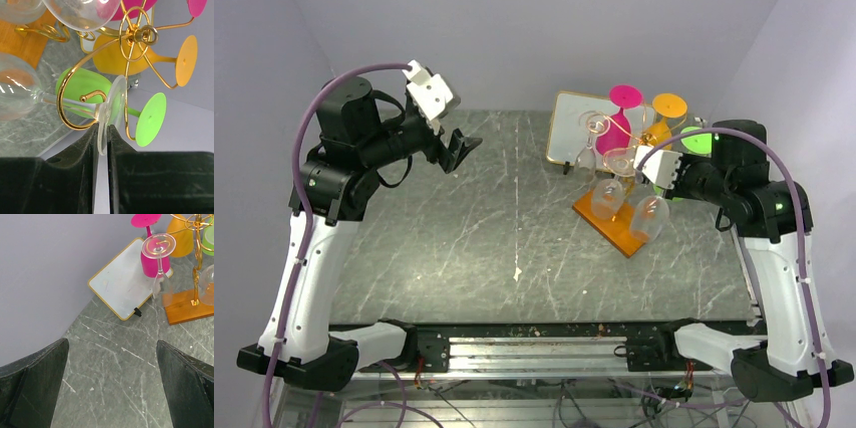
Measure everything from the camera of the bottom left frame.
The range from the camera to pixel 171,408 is eleven centimetres.
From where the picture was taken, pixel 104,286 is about sixty-eight centimetres away.
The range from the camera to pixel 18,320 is sixty centimetres.
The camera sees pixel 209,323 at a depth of fifty-seven centimetres.
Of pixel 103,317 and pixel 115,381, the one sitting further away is pixel 103,317.
